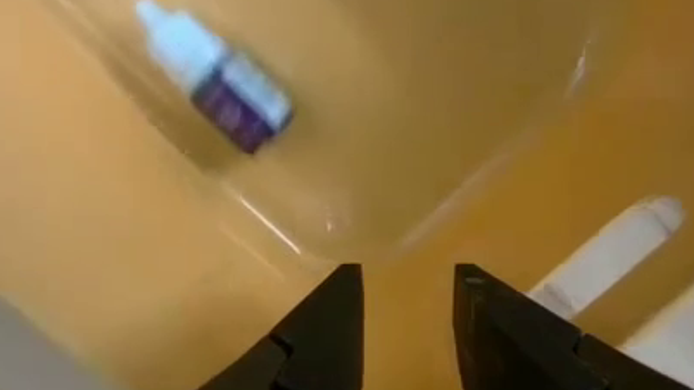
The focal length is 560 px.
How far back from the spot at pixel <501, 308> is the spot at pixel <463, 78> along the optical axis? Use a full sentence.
Seen from the camera, the spot at pixel <463, 78> lies further off than the spot at pixel <501, 308> by about 7.9 centimeters.
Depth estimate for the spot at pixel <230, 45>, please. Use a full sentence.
Relative to the camera, the spot at pixel <230, 45> sits at a depth of 15.9 centimeters.
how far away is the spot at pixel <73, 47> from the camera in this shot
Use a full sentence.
Along the camera's viewing axis, the spot at pixel <73, 47> is 15.5 centimeters out.
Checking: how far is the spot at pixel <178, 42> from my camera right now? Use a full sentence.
The spot at pixel <178, 42> lies at roughly 15.5 centimeters from the camera.
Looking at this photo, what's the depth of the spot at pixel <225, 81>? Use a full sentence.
The photo places the spot at pixel <225, 81> at a depth of 15.1 centimeters.
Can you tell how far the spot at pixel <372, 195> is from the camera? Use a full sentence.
Looking through the camera, the spot at pixel <372, 195> is about 17.0 centimeters away.
